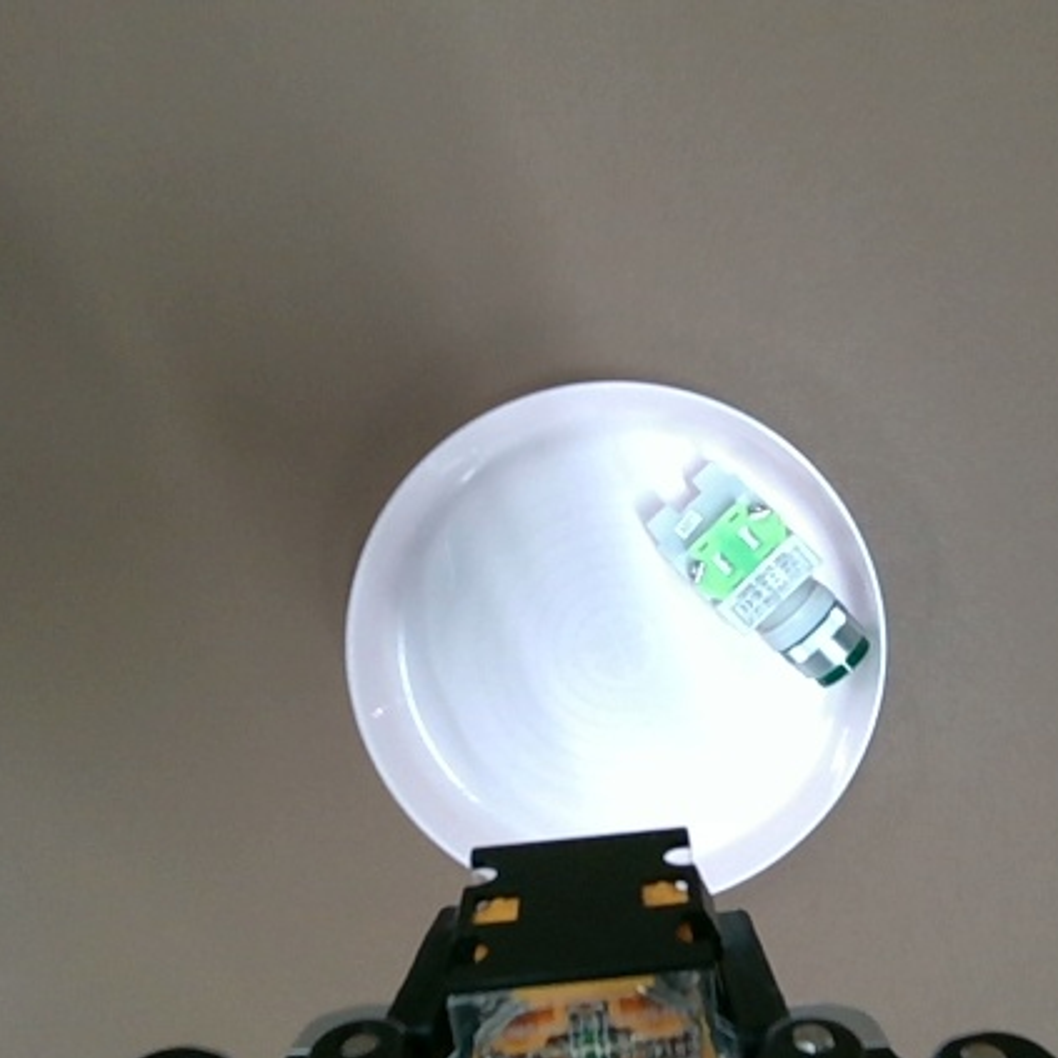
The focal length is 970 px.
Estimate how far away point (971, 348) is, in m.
0.333
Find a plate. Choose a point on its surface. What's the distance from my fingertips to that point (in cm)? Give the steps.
Where the fingertips would meet: at (597, 956), depth ~ 16.4 cm
Plate: at (546, 686), depth ~ 34.6 cm
Forward = object depth - fingertip depth = 34.6 - 16.4 = 18.2 cm
Right of the fingertips ~ -3.0 cm
Down from the fingertips ~ -3.0 cm
Distance = sqrt(forward**2 + right**2 + down**2) = sqrt(18.2**2 + (-3.0)**2 + (-3.0)**2) = 18.7 cm
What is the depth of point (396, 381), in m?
0.332
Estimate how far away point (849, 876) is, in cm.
36.1
